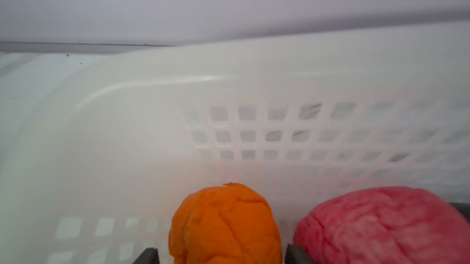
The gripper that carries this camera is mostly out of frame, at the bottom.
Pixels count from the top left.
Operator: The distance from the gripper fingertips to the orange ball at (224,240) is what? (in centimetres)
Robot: 2.4 cm
